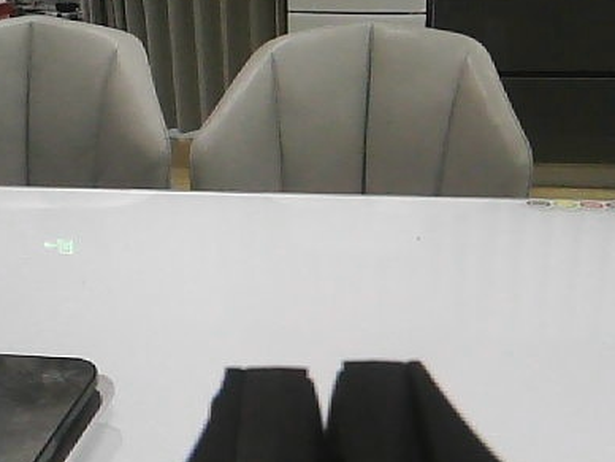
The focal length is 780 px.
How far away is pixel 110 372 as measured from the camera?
1.737 ft

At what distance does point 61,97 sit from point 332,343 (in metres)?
0.793

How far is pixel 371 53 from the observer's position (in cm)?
117.2

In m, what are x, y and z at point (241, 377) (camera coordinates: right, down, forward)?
(-0.010, 0.022, 0.116)

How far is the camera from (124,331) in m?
0.588

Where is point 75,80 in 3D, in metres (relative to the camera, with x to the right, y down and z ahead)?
(-0.353, -0.229, 1.185)

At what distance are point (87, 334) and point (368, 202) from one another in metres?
0.380

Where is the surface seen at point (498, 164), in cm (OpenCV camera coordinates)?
(25.3, -8.8, 103.3)

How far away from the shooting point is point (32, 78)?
1212mm

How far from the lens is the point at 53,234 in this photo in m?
0.781

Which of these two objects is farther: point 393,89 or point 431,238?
point 393,89

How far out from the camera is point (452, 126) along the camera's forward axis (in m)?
1.105

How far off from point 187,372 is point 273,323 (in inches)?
3.56

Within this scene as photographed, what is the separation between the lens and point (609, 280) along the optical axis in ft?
2.182

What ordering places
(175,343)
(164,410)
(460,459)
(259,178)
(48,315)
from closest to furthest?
(460,459), (164,410), (175,343), (48,315), (259,178)

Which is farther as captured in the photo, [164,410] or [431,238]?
[431,238]

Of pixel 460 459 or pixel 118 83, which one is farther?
pixel 118 83

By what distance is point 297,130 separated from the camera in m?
1.165

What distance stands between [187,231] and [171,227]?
0.068 feet

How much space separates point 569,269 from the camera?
27.05 inches

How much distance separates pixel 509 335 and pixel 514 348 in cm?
1.9

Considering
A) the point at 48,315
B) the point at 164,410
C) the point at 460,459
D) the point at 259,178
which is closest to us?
the point at 460,459

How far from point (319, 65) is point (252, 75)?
4.05 inches
